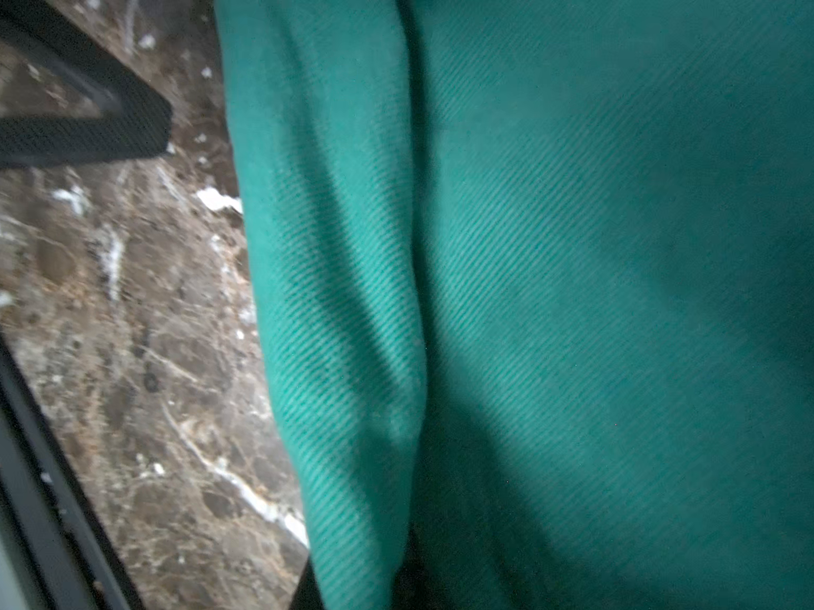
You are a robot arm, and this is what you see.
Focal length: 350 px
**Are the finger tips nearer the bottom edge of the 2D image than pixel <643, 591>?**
no

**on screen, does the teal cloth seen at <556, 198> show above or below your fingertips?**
above

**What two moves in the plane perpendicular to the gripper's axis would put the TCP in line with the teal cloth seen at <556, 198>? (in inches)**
1.9 to the right / 2.9 up

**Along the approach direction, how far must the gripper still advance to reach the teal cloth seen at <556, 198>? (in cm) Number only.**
2.8

